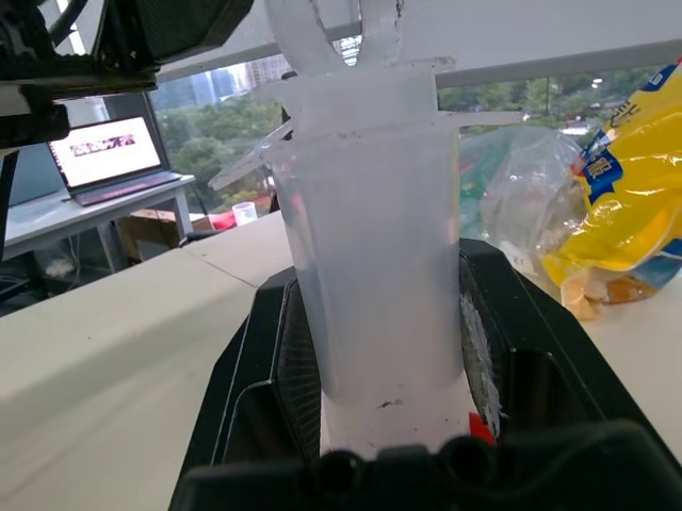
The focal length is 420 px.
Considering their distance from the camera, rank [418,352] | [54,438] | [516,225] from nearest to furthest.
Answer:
[418,352] → [54,438] → [516,225]

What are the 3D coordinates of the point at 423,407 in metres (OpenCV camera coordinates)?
(0.018, 0.031, 0.087)

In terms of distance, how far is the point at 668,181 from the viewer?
27.7cm

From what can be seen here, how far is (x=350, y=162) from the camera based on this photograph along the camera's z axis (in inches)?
2.72

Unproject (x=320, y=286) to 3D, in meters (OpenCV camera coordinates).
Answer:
(-0.003, 0.006, 0.079)

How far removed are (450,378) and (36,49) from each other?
0.143 meters

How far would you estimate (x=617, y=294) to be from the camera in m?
0.345

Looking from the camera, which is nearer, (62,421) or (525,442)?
(525,442)

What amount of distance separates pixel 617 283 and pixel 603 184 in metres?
0.084

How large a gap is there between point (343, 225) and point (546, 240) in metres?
0.329

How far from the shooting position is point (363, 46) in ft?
0.228

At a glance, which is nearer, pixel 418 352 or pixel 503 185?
pixel 418 352

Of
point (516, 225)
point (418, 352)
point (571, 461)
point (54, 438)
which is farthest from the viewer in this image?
point (516, 225)

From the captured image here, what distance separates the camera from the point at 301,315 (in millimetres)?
83

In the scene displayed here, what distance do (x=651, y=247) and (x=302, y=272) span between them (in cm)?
32.2

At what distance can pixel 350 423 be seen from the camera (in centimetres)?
8.8

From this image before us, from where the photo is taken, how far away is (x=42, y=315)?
458 mm

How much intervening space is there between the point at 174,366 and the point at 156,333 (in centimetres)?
6.8

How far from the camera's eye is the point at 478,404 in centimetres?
7.3

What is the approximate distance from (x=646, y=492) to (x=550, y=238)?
1.090 ft

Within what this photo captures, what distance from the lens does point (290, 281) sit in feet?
0.275

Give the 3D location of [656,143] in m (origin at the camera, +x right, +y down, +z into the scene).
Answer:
(0.221, -0.078, 0.286)

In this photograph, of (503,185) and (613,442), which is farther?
(503,185)
